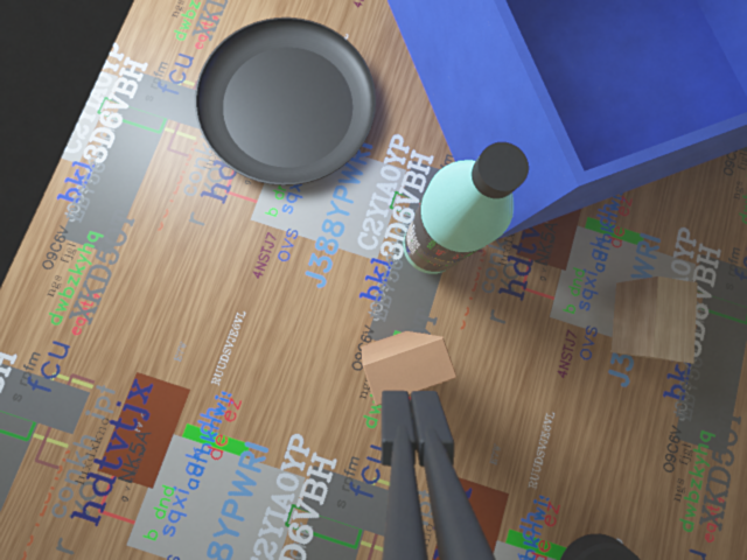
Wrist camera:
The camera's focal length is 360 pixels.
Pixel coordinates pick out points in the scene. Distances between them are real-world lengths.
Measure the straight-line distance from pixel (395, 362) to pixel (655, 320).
296 mm
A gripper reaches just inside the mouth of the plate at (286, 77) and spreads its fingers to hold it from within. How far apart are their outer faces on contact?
202 mm
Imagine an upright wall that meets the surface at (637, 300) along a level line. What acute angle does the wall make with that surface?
0°
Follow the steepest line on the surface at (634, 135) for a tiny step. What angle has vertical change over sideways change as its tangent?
0°
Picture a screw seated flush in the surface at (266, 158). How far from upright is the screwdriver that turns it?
1°
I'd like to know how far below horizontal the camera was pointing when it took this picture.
83°
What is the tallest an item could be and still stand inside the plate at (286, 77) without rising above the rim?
15 mm
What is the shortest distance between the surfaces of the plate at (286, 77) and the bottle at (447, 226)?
100 mm
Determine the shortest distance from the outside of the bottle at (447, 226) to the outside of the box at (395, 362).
70 mm
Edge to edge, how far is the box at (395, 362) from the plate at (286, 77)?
192 mm
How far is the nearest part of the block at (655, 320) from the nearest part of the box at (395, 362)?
225 mm
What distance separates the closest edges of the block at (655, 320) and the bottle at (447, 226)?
185 mm
